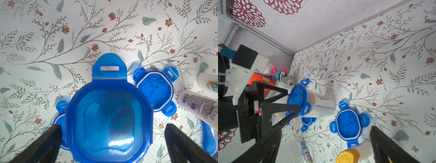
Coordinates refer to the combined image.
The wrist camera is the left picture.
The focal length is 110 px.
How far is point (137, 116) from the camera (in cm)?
10.6
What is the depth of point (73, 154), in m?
0.101
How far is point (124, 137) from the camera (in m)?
0.106
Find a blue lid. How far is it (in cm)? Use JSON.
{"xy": [109, 106], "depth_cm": 10.6}
